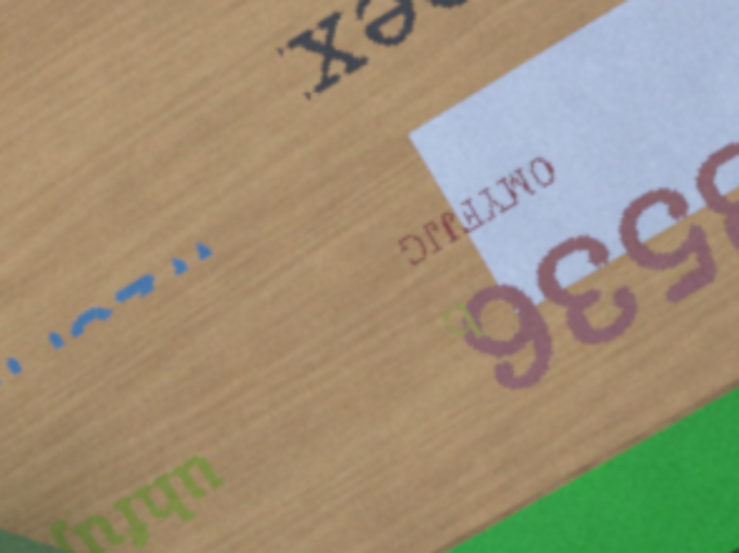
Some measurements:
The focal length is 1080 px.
Find the depth of the spot at pixel column 449, row 376. A rough figure will do.
Answer:
20 cm.
Find the depth of the spot at pixel column 462, row 394. A rough figure will do.
Answer:
20 cm.
Find the depth of the spot at pixel column 226, row 221. A rough figure will do.
Answer:
20 cm.
Find the depth of the spot at pixel column 474, row 381. A rough figure will do.
Answer:
19 cm.
Find the depth of the spot at pixel column 557, row 171. A rough figure will do.
Answer:
19 cm.
Find the depth of the spot at pixel column 264, row 504. A rough figure will do.
Answer:
20 cm.
I'd like the distance from the camera to the spot at pixel column 529, row 143. A rough figure will do.
Answer:
19 cm.
